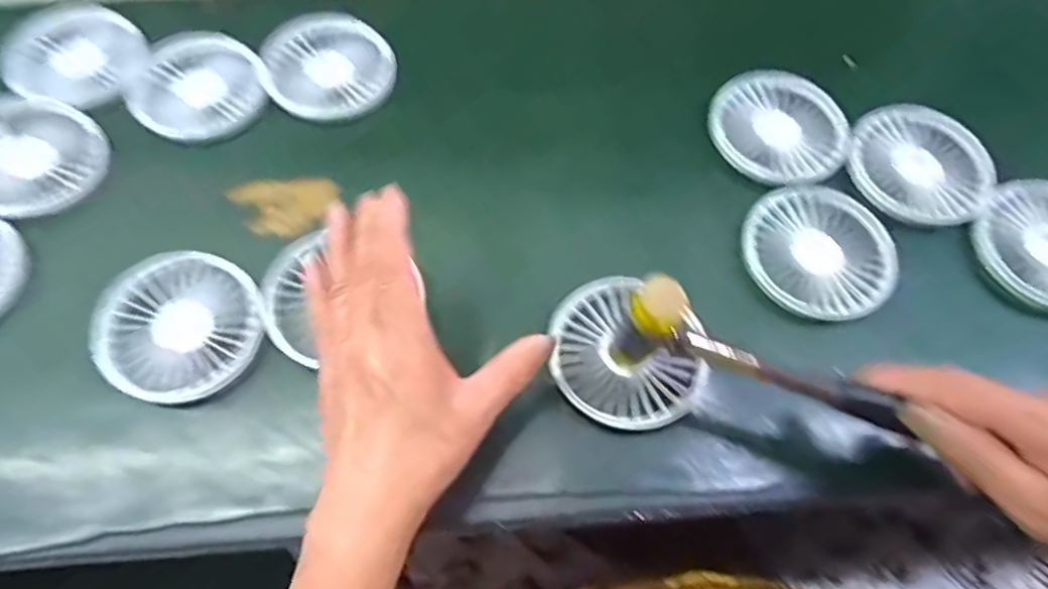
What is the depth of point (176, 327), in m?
0.366
